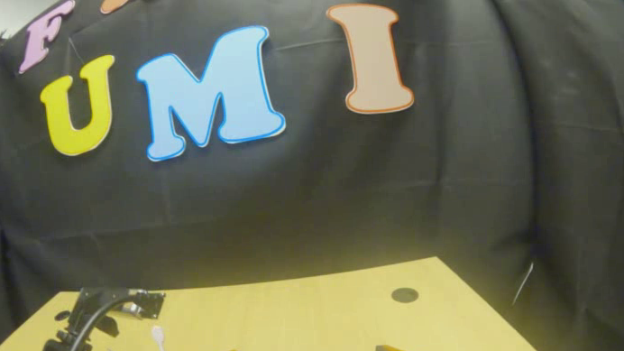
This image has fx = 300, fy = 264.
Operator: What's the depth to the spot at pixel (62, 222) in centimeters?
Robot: Roughly 67.4 cm.
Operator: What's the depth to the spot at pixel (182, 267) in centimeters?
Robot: Roughly 67.0 cm.
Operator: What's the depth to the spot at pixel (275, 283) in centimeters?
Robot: Roughly 63.7 cm.
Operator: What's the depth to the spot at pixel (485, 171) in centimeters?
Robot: Roughly 55.8 cm.
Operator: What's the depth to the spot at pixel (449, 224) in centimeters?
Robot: Roughly 59.6 cm.
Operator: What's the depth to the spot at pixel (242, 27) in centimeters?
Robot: Roughly 60.3 cm.
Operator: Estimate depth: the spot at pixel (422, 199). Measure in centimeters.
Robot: 61.3 cm, roughly.
